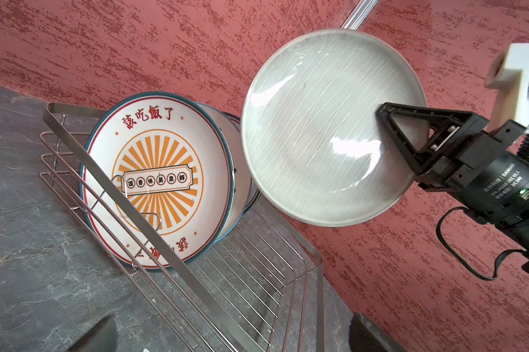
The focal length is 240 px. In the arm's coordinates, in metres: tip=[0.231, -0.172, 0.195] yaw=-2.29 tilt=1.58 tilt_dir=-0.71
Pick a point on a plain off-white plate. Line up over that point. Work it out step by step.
Plain off-white plate: pixel (330, 170)
Going straight down, the gripper lands: below the picture
Offset right in the picture ~ 0.099 m
Offset up in the picture ~ 0.196 m
Picture right, in the arm's axes = (cos(yaw), sin(yaw)) = (cos(-2.29), sin(-2.29)) = (-0.659, -0.752)
Picture up, in the arm's axes = (-sin(yaw), cos(yaw)) = (0.752, -0.659)
Move = offset right * picture right + offset up * picture up = 0.099 * (-0.659, -0.752) + 0.196 * (0.752, -0.659) = (0.082, -0.204) m
Goal = tip + move = (0.231, -0.172) + (0.082, -0.204) = (0.313, -0.376) m
Distance to move = sqrt(0.082**2 + (-0.204)**2) = 0.220 m
Lined up already (within 0.02 m)? 0.220 >= 0.02, so no
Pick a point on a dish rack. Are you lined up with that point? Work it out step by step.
Dish rack: pixel (239, 302)
Going straight down, the gripper lands: below the picture
Offset right in the picture ~ 0.153 m
Offset up in the picture ~ 0.219 m
Picture right, in the arm's axes = (cos(yaw), sin(yaw)) = (cos(-2.29), sin(-2.29)) = (-0.659, -0.752)
Picture up, in the arm's axes = (-sin(yaw), cos(yaw)) = (0.752, -0.659)
Move = offset right * picture right + offset up * picture up = 0.153 * (-0.659, -0.752) + 0.219 * (0.752, -0.659) = (0.064, -0.259) m
Goal = tip + move = (0.231, -0.172) + (0.064, -0.259) = (0.295, -0.431) m
Distance to move = sqrt(0.064**2 + (-0.259)**2) = 0.267 m
Lined up (within 0.02 m)? 0.267 >= 0.02, so no
